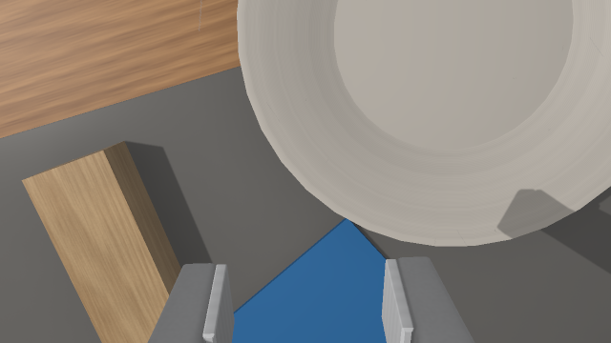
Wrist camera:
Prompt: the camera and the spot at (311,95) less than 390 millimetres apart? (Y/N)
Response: Y

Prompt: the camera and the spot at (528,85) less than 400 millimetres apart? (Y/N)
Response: Y

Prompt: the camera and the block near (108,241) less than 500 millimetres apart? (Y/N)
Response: Y

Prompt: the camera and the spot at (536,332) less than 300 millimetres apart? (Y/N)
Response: Y

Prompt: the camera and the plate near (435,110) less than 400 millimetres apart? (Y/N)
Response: Y

